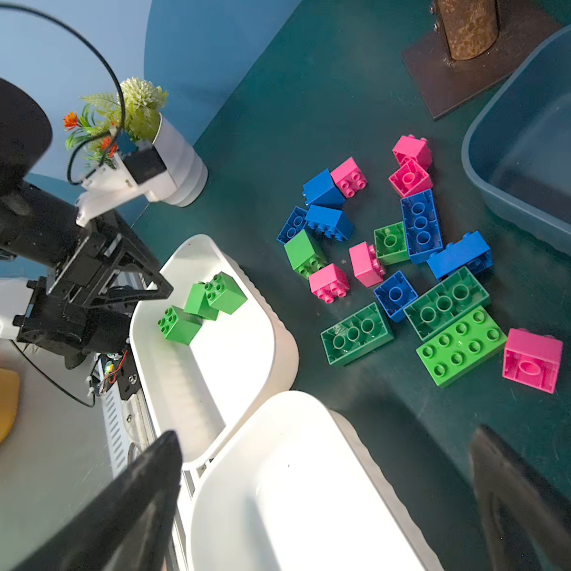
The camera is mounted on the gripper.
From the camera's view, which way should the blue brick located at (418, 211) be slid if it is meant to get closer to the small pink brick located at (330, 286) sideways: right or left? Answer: left
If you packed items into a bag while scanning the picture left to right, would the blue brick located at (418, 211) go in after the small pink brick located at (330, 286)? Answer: yes
